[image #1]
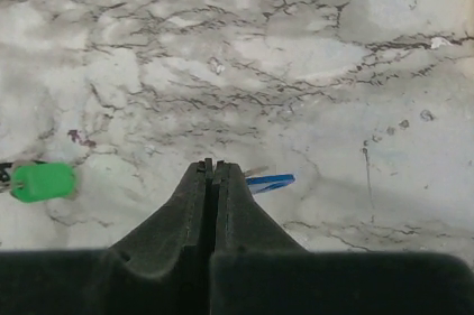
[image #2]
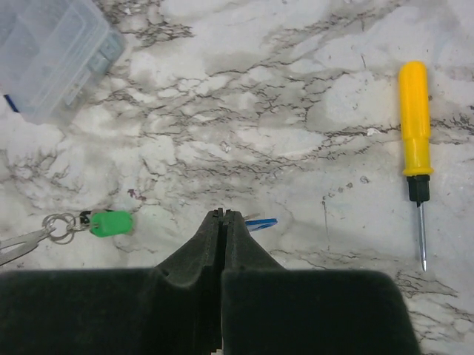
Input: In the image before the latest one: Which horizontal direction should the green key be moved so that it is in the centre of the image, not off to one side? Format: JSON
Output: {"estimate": "right"}
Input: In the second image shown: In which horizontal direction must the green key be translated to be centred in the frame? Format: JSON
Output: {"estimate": "right"}
